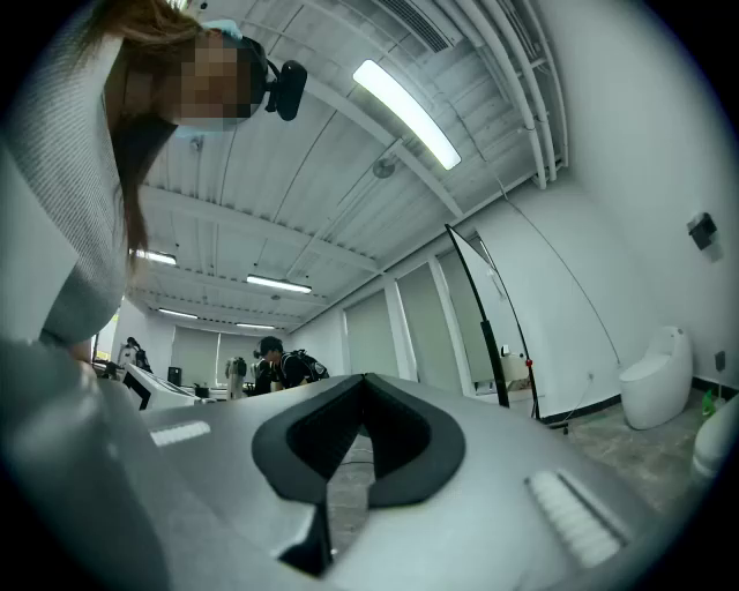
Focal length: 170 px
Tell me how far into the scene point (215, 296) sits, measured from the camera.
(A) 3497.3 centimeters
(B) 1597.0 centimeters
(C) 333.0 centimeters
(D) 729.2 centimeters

(C)

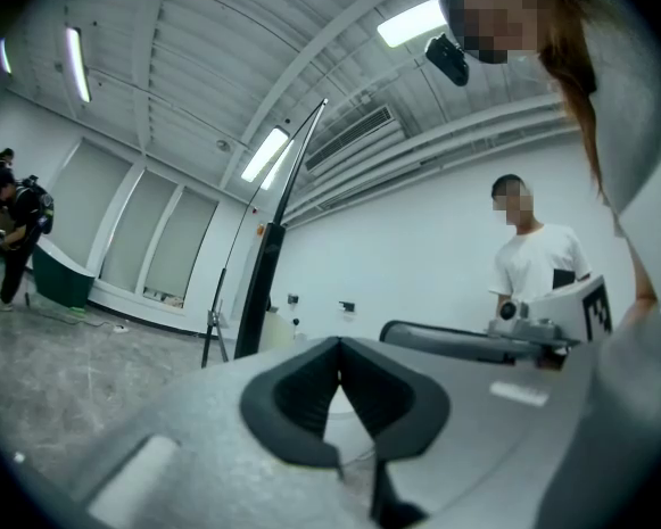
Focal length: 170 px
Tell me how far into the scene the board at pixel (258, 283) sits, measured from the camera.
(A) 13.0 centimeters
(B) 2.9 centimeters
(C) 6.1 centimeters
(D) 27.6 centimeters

(D)

